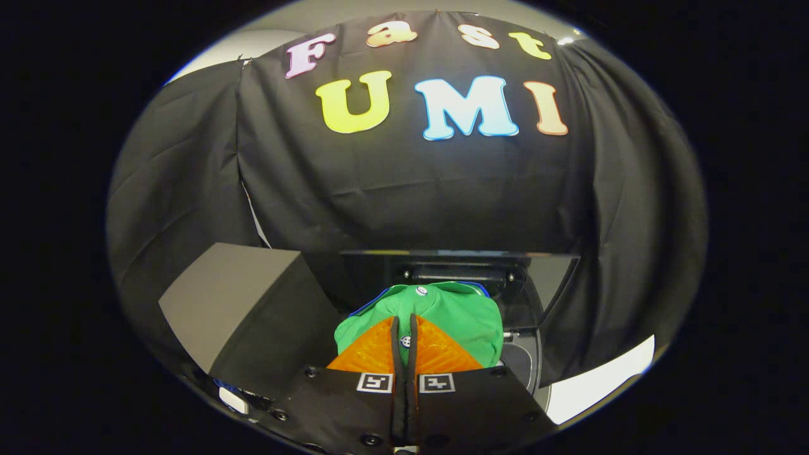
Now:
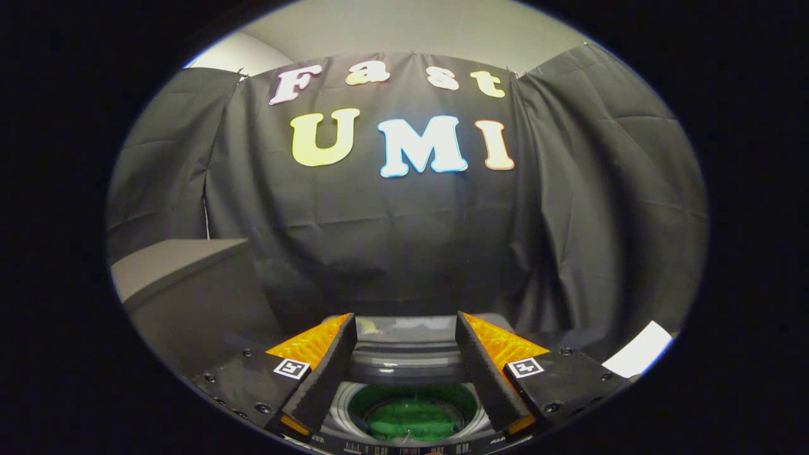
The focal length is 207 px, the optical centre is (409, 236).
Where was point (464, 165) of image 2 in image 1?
[514, 130]
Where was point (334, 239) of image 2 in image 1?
[382, 206]
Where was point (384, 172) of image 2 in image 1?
[427, 135]
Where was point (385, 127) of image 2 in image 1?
[423, 88]
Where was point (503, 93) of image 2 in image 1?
[549, 56]
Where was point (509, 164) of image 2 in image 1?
[563, 130]
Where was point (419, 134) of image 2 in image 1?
[463, 94]
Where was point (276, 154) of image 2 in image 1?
[307, 126]
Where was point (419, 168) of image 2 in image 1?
[466, 131]
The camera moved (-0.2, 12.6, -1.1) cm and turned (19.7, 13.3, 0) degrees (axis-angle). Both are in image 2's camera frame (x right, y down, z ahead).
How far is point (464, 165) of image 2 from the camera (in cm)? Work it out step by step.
Same point in image 1: (514, 130)
Lens distortion: too large to triangulate
Depth ≈ 81.8 cm
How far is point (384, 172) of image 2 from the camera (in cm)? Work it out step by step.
Same point in image 1: (427, 135)
Lens distortion: too large to triangulate
Depth ≈ 79.9 cm
